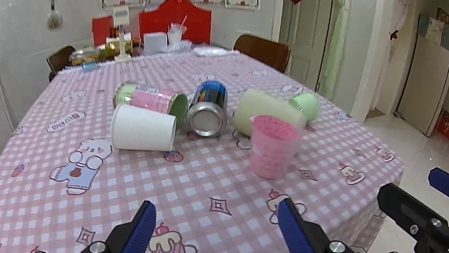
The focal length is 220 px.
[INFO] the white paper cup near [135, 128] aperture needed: 5.9 cm.
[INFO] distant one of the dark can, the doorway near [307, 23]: The doorway.
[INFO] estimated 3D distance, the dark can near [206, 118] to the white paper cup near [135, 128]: 11.0 cm.
